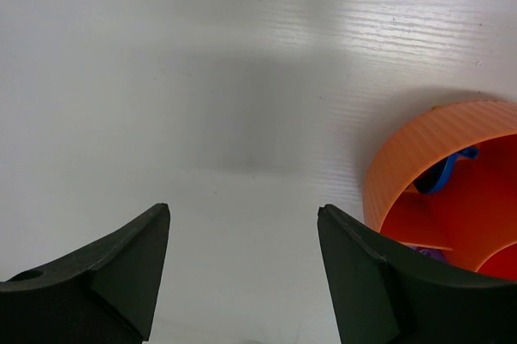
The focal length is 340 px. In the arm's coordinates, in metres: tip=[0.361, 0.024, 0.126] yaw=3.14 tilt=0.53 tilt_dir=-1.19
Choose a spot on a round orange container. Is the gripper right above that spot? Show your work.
Round orange container: at (466, 221)
Where the gripper would land: (280, 126)
Error right in the picture ≈ 0.116 m
Error up in the picture ≈ -0.025 m
Picture right, in the arm's axes = (cos(yaw), sin(yaw)) = (cos(3.14), sin(3.14)) = (-1.000, 0.002)
Picture up, in the arm's axes = (-sin(yaw), cos(yaw)) = (-0.002, -1.000)
Move = error right × picture right + error up × picture up = 0.116 × (-1.000, 0.002) + (-0.025) × (-0.002, -1.000) = (-0.116, 0.025) m
Goal = tip + move = (0.361, 0.024) + (-0.116, 0.025) = (0.245, 0.049) m
Distance to move = √((-0.116)² + 0.025²) = 0.119 m
Lined up (within 0.02 m)? 0.119 ≥ 0.02, so no
